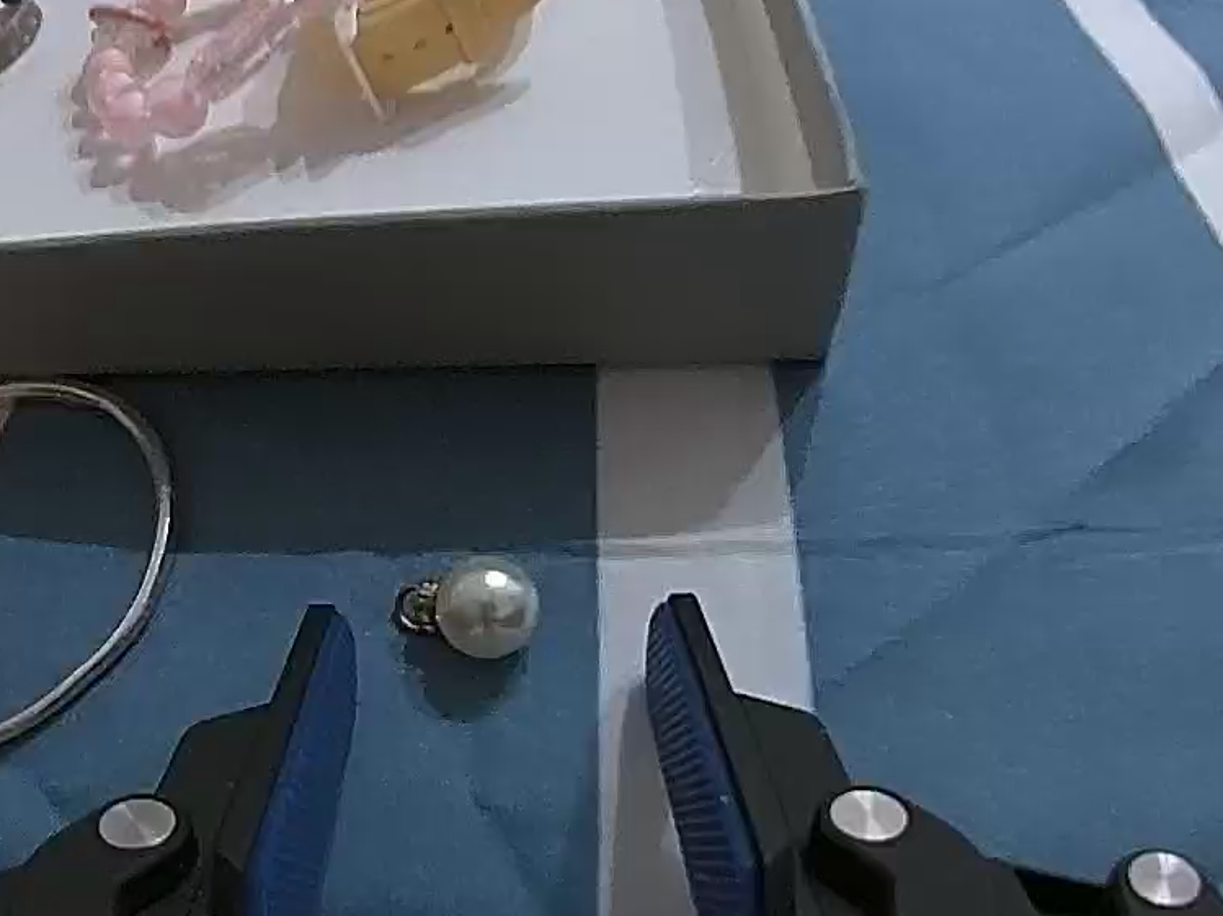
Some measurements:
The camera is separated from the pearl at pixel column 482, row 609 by 12.5 centimeters.
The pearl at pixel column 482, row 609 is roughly 1.3 centimeters across.
